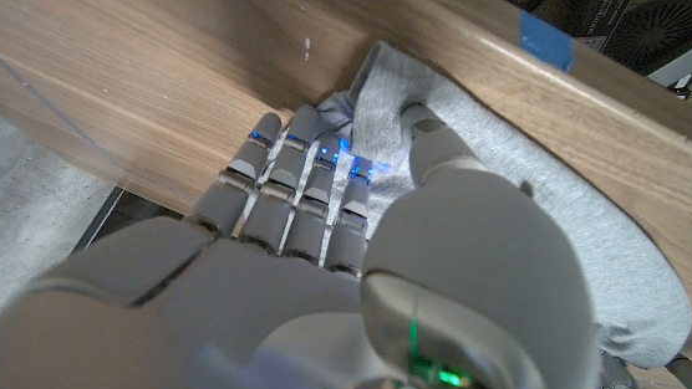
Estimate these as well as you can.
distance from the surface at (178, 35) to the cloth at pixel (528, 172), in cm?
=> 20.2
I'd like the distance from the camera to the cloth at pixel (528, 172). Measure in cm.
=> 14.6
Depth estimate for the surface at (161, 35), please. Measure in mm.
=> 155
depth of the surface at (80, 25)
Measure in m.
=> 0.168
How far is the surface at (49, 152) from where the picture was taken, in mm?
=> 552
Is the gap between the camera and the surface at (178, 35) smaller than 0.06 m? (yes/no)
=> No
